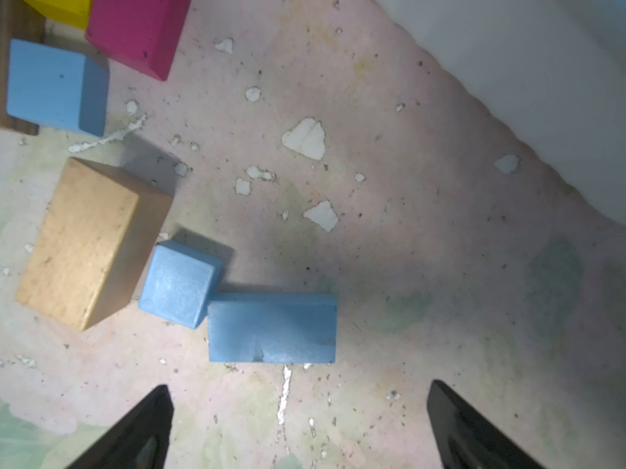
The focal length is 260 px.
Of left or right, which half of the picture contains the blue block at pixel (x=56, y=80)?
left
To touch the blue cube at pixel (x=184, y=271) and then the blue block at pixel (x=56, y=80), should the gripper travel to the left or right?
left
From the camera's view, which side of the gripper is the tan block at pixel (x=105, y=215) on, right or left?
left
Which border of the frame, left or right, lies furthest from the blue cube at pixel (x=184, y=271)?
right
